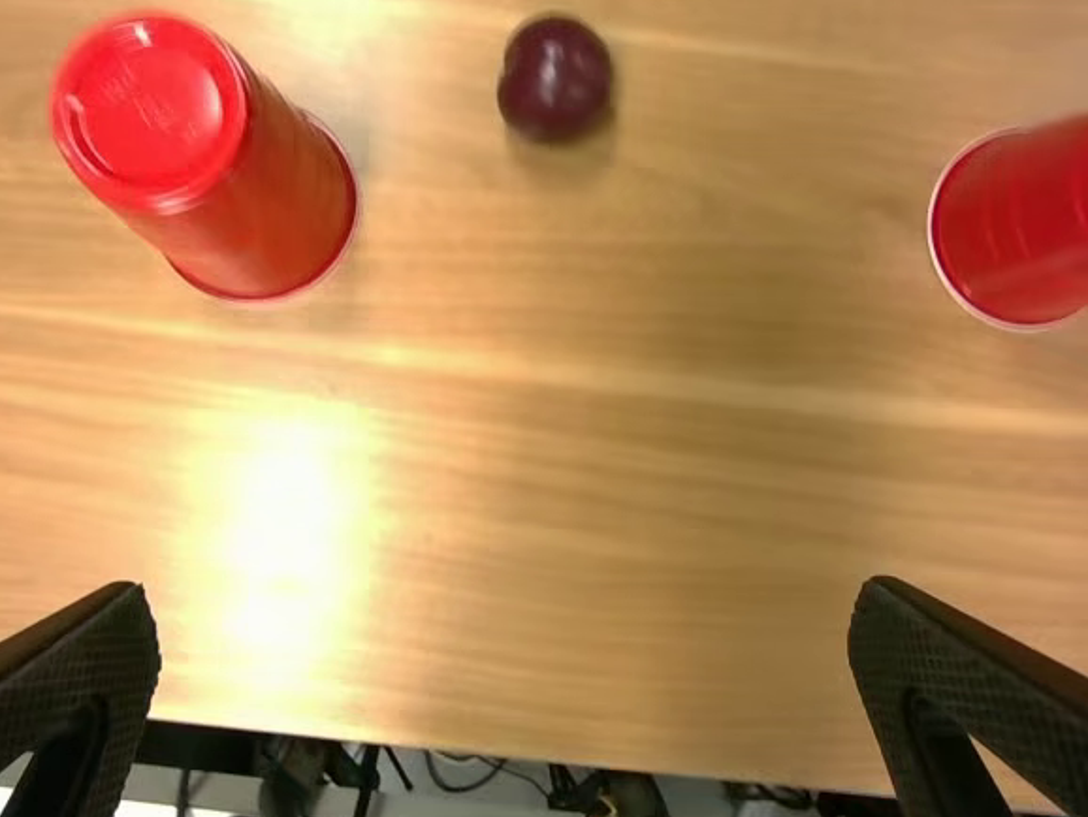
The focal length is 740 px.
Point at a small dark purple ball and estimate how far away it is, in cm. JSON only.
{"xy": [556, 80], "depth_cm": 30.3}
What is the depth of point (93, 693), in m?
0.069
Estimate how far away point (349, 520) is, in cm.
33.6
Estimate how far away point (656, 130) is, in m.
0.346
